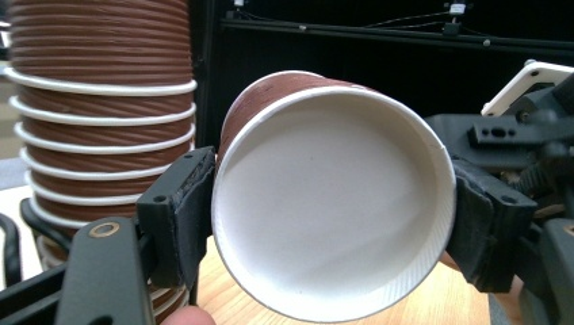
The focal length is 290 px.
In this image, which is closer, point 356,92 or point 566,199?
point 356,92

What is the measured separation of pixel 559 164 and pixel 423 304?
257 mm

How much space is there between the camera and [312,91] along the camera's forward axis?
7.7cm

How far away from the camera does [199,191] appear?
87 millimetres

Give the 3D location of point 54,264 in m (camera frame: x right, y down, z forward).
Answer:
(-0.126, 0.056, 0.159)

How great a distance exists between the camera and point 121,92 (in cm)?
13.2

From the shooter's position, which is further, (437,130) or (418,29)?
(418,29)

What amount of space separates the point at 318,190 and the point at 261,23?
1440 mm

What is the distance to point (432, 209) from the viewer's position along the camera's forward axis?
0.292ft

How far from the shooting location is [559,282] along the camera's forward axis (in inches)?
2.17

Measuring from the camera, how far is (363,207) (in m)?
0.089

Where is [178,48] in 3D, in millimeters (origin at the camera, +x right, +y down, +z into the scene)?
(-56, -59, 152)

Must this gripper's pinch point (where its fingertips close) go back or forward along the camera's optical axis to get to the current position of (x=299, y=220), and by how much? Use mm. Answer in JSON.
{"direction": "back", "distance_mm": 22}

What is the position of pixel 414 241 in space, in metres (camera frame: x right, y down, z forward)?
(0.041, 0.025, 0.092)

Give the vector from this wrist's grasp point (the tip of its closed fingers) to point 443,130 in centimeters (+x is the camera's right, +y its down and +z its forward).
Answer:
(5.1, -1.9, 0.2)

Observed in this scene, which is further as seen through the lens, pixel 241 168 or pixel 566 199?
pixel 566 199

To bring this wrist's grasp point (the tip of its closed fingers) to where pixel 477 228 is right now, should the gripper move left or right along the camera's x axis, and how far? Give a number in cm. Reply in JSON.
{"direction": "right", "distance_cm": 4.1}

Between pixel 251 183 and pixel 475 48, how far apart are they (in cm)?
120.9

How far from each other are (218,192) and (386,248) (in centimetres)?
5.5

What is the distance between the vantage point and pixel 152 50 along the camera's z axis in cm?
13.8

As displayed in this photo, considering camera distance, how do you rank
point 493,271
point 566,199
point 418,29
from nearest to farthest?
point 493,271 < point 566,199 < point 418,29

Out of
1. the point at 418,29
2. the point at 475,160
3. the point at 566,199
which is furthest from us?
the point at 418,29

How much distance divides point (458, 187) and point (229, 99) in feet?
5.211

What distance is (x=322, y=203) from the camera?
0.089 metres

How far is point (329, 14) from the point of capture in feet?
4.395

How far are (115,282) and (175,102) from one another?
118 mm

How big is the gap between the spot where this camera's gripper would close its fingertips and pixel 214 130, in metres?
1.554
